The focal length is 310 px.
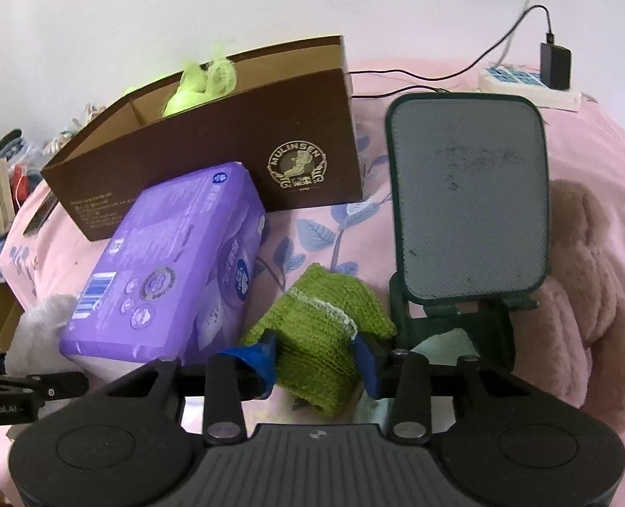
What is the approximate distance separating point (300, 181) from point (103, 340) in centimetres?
18.0

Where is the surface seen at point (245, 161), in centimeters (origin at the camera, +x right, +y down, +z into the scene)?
(-5.0, -7.0, 22.7)

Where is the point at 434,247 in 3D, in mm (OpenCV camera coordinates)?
(48, -3, 118)

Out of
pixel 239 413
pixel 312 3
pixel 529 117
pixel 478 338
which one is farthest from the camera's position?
pixel 312 3

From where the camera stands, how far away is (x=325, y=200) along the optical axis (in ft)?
0.86

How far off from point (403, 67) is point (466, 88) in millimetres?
154

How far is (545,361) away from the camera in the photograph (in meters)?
0.10

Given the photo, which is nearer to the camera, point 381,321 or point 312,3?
point 381,321

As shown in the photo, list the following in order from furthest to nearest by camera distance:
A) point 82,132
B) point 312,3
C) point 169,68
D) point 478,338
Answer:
point 169,68 → point 312,3 → point 82,132 → point 478,338

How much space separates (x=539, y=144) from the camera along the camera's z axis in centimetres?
10.0

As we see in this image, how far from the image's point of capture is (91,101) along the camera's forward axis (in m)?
0.66

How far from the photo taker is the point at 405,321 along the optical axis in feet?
0.57

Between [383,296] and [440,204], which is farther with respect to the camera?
[383,296]

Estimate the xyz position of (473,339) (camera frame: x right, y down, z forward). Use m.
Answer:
(0.089, 0.047, 0.154)

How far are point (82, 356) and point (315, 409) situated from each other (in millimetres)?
133

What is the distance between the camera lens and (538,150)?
10.1cm

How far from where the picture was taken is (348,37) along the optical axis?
1.711ft

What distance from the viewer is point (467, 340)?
0.14 meters

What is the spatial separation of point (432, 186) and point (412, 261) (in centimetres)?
3.1

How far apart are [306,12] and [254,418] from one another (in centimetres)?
65.9

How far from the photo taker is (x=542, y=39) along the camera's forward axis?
41.0 centimetres

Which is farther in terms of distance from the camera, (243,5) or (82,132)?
(243,5)

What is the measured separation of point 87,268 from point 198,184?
0.19 meters
